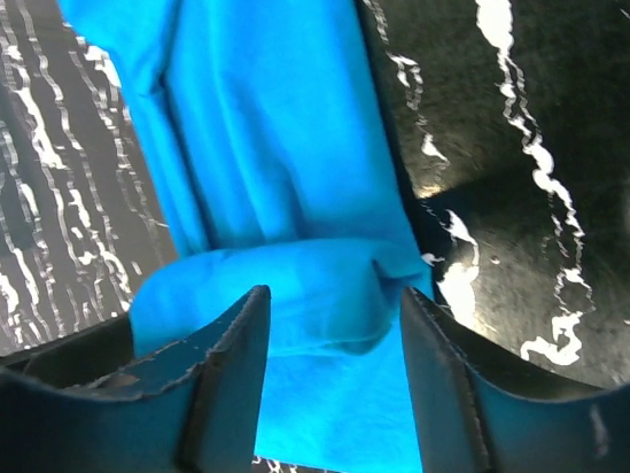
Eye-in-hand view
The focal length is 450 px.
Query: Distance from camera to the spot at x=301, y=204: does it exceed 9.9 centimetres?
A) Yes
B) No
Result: A
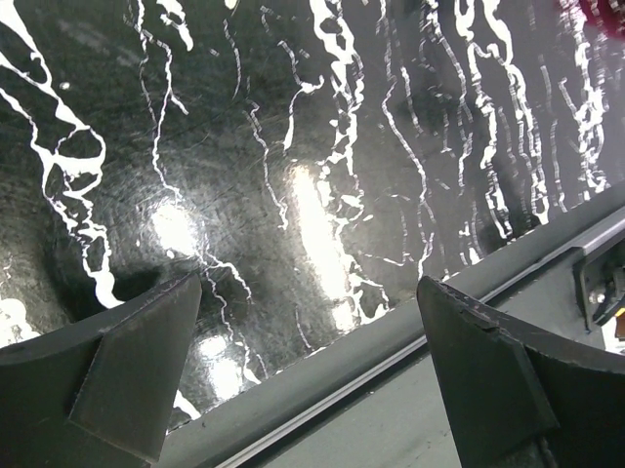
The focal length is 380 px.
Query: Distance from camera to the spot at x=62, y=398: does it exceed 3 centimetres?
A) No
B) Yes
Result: B
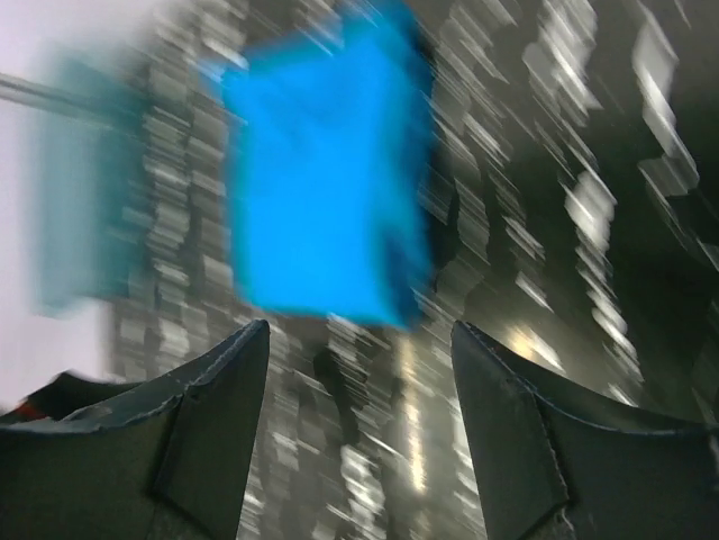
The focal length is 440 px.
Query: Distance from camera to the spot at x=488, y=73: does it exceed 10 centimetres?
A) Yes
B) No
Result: A
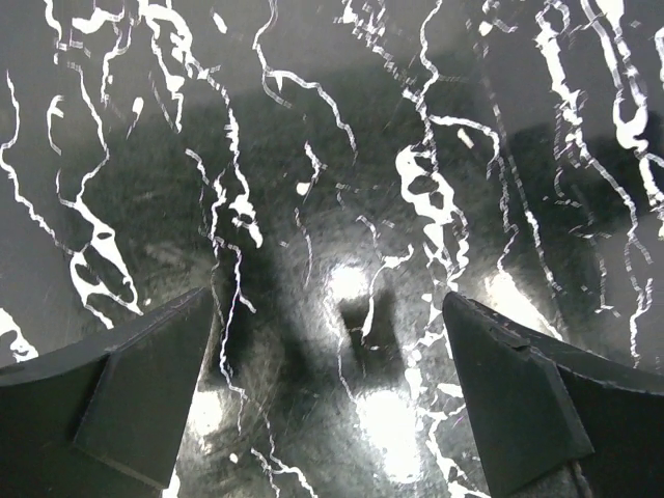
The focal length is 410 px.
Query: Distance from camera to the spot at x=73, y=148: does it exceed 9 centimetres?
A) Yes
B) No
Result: A
